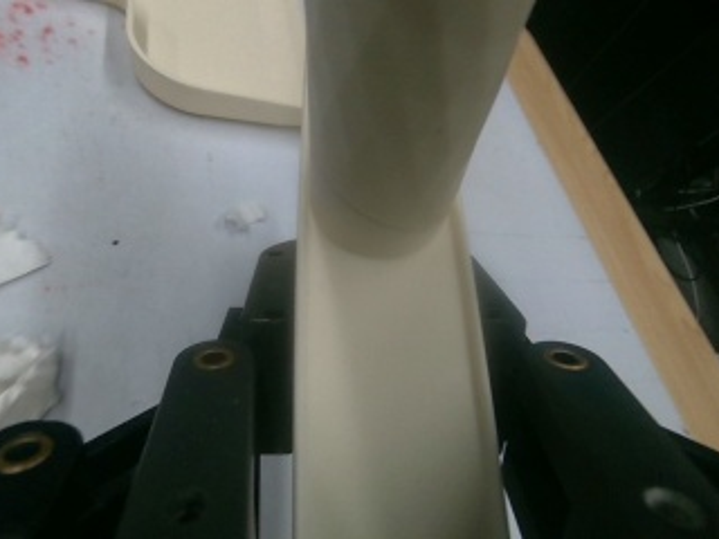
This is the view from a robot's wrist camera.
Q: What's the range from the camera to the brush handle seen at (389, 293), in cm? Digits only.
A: 8.5
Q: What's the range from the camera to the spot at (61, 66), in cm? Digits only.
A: 20.9
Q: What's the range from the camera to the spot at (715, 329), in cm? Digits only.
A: 148.6
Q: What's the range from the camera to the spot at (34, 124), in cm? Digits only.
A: 19.0
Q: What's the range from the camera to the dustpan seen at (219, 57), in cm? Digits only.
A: 25.4
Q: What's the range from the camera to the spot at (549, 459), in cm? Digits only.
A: 6.2
